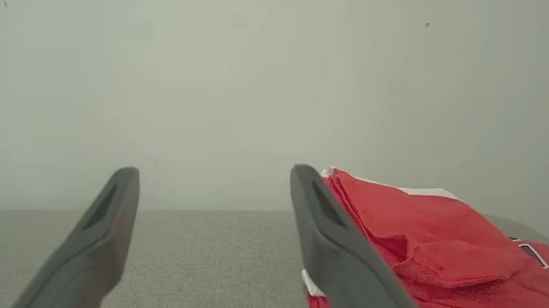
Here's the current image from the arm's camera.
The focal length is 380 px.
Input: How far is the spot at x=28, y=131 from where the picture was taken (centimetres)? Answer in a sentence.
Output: In camera coordinates, the spot at x=28, y=131 has a depth of 55 cm.
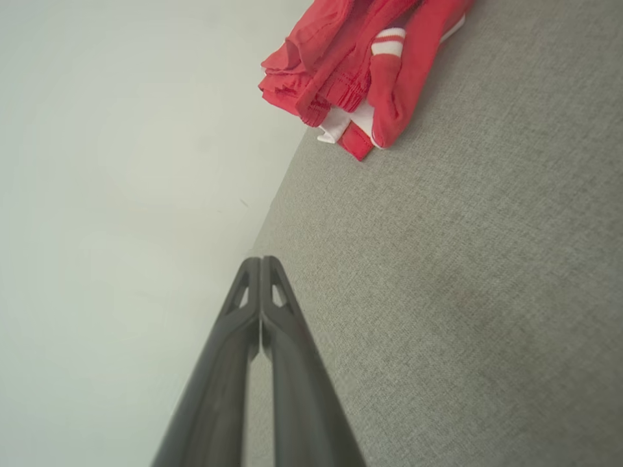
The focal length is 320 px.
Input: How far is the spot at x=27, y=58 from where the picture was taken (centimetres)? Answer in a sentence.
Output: In camera coordinates, the spot at x=27, y=58 has a depth of 40 cm.
